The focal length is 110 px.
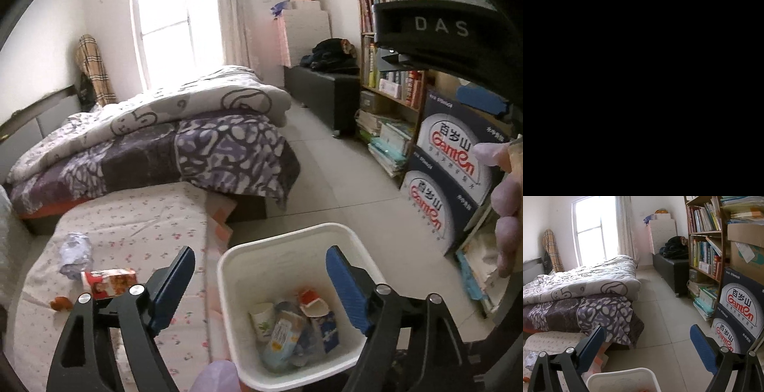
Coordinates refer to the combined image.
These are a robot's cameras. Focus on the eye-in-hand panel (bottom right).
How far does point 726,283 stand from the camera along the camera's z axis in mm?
507

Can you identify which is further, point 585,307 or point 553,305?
point 553,305

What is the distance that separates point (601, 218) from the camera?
2.014 meters

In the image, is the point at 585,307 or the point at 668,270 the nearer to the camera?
the point at 585,307

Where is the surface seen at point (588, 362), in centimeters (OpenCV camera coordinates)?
(-4.3, 5.3, 6.8)

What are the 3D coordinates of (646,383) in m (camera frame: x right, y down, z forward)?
(0.007, 0.339, 0.326)

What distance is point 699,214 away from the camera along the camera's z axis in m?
0.630

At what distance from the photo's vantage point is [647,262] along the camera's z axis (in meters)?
2.426

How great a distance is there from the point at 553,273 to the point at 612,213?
1859 millimetres

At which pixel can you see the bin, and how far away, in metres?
(620, 374), 0.288 metres

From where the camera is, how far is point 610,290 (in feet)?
1.949

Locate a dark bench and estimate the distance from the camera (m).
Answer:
[671,266], 1.085 m

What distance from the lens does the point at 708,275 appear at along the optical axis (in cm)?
70.5

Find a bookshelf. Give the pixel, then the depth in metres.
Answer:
(704,248), 0.754 metres

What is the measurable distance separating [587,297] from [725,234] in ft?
2.858

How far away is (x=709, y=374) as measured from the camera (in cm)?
40.9

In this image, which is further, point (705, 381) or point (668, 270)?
point (668, 270)

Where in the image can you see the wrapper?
(531,359)

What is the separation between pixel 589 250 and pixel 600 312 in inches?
94.70

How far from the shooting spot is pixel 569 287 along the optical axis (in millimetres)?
608

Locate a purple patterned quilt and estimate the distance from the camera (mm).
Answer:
(586, 303), 547 mm

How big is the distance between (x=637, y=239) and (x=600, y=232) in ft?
2.867
